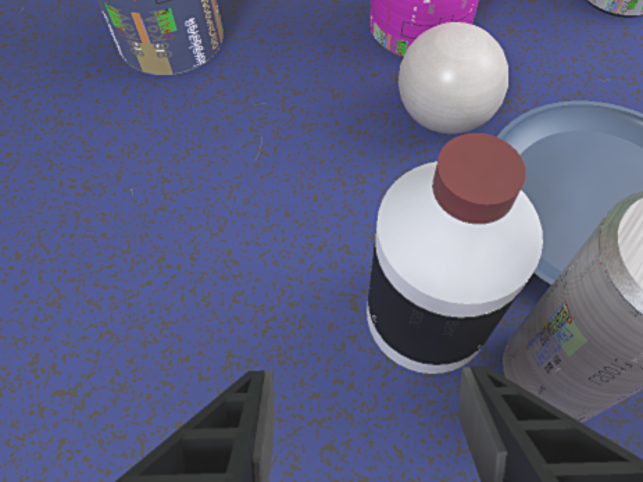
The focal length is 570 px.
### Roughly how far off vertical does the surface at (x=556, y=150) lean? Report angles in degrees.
90°

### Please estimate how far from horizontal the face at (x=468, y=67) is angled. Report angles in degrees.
34°

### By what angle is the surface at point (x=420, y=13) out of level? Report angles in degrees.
90°

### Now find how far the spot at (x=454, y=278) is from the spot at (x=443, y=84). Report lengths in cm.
15.0 centimeters

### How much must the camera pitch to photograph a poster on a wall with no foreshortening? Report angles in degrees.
61°

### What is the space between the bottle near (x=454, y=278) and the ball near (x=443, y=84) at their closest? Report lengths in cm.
7.5 centimeters

